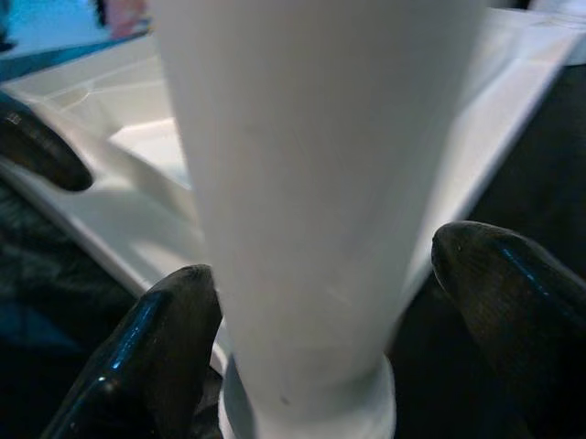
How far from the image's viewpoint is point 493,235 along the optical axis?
0.09m

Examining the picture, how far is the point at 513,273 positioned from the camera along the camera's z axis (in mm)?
70

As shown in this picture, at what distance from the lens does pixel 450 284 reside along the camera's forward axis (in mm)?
94

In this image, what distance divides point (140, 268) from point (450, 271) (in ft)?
0.46

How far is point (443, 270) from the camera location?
0.289 feet

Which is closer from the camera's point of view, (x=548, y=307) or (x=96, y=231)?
(x=548, y=307)

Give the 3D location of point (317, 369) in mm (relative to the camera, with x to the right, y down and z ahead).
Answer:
(5, 33, 80)

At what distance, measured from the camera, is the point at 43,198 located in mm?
203

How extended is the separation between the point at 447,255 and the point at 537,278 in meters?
0.02

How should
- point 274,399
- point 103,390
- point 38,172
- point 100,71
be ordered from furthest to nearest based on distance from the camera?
point 100,71
point 38,172
point 274,399
point 103,390

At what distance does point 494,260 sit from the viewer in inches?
3.00

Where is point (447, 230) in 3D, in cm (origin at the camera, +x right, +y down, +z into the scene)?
(4.1, 0.4, 9.8)

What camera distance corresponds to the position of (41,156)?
14.5 centimetres

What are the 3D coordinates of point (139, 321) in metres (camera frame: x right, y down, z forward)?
(-0.028, 0.019, 0.068)

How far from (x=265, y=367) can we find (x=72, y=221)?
0.507 feet

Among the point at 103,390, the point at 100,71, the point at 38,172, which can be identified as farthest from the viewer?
the point at 100,71

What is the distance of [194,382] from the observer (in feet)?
0.26

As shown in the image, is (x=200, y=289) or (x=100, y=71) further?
(x=100, y=71)

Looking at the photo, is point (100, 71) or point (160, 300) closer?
point (160, 300)

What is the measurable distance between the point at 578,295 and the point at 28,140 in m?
0.17

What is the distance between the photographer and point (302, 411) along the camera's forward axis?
0.265ft
